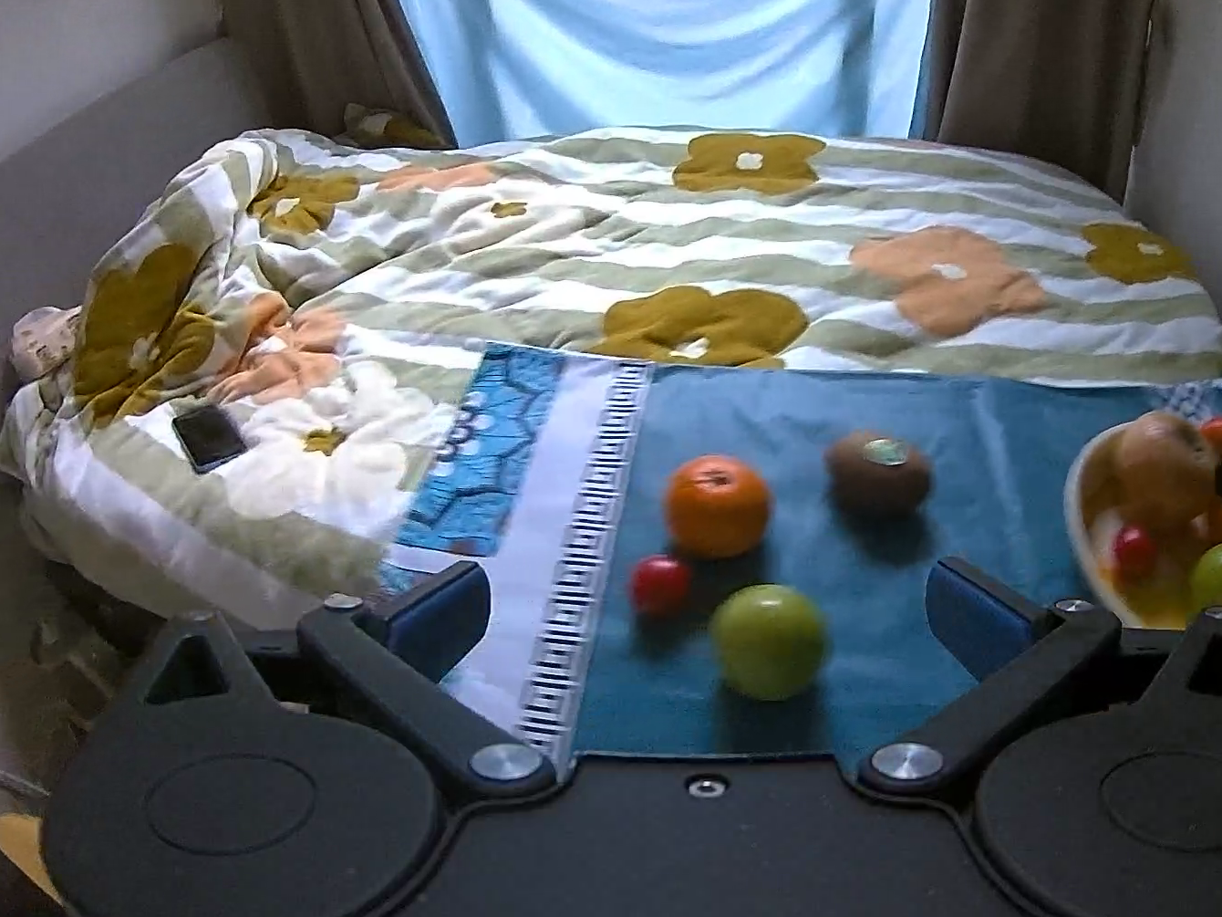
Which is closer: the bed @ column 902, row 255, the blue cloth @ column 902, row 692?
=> Of the bed @ column 902, row 255 and the blue cloth @ column 902, row 692, the lower depth value goes to the blue cloth.
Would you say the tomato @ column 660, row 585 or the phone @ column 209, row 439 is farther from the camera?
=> Of the tomato @ column 660, row 585 and the phone @ column 209, row 439, the one farther from the camera is the phone.
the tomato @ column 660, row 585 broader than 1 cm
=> yes
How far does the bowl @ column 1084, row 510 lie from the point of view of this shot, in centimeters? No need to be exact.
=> Looking through the camera, the bowl @ column 1084, row 510 is about 37 cm away.
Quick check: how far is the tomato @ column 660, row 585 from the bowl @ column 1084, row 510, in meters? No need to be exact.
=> A string stretched from the tomato @ column 660, row 585 to the bowl @ column 1084, row 510 would measure 0.26 m.
